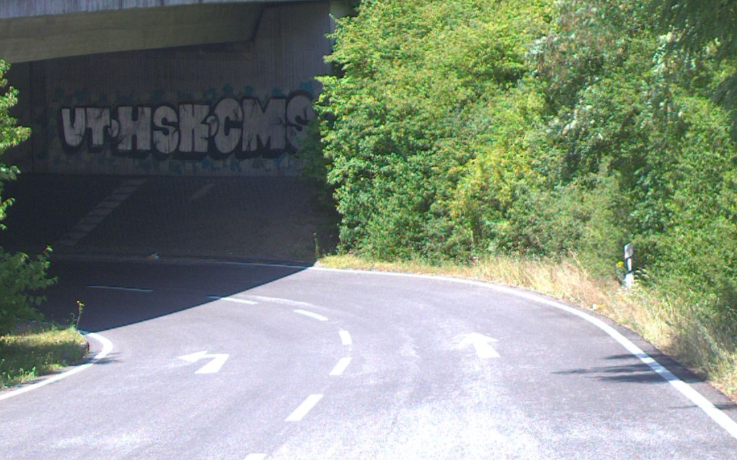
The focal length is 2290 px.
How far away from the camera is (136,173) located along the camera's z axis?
2459 inches

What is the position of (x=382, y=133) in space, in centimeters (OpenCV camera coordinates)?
(32, -215, 5168)

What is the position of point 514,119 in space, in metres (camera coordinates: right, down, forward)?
(3.09, -2.33, 48.34)

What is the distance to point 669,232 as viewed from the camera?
33.3m

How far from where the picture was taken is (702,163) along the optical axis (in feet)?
97.8

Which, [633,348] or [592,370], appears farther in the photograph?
[633,348]

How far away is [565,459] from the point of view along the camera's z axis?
15021mm

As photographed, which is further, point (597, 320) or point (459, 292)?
point (459, 292)

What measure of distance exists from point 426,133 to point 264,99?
11.9 metres

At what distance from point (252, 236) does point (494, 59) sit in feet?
28.4

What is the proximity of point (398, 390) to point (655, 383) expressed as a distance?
2.43 m

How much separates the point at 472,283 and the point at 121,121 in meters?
23.6

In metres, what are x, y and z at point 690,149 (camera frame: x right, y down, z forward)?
(4.48, -1.12, 31.88)

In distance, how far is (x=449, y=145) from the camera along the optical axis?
4899 cm

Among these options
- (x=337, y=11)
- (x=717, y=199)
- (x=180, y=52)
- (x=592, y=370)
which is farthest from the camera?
(x=180, y=52)

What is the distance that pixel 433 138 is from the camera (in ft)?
161

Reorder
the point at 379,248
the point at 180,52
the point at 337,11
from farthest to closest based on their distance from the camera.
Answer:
the point at 180,52, the point at 337,11, the point at 379,248

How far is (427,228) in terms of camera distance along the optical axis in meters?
49.4

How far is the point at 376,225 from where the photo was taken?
51567 millimetres

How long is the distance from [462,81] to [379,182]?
4077 millimetres

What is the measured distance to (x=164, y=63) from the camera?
6311 centimetres

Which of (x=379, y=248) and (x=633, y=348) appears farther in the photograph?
(x=379, y=248)

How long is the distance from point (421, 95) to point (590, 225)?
29.5ft
